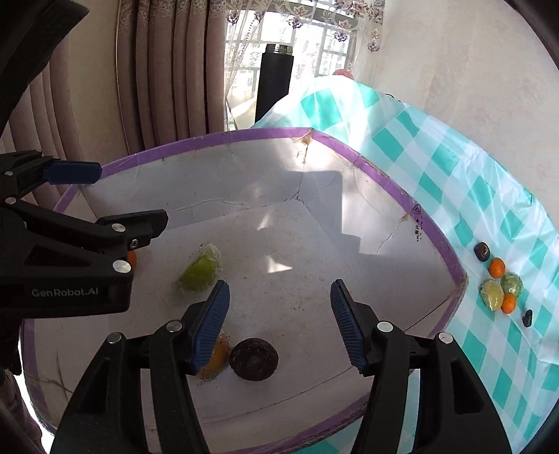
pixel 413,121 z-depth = 14.8 in
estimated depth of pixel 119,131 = 20.0 in
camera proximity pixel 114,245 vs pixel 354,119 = pixel 114,245
